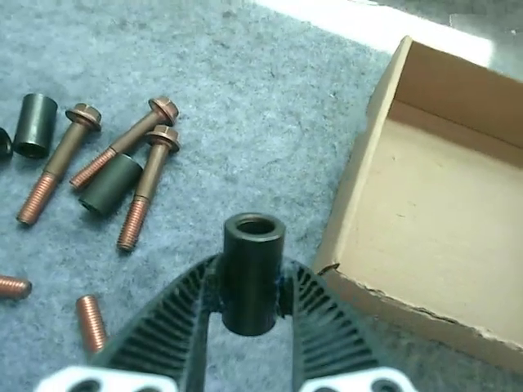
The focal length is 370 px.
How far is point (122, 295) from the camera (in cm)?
18.8
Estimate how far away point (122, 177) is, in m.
0.20
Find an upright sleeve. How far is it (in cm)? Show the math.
Position in the image: (253, 245)
Opposite edges: (241, 334), (254, 213)
Span in the image = √((254 - 241)² + (334 - 213)²) = 122 px
Real span ≈ 3.8 cm
Depth = focal length · real span / span in the image = 370 · 3.8 / 122 = 11.5 cm
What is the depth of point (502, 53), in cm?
29.9
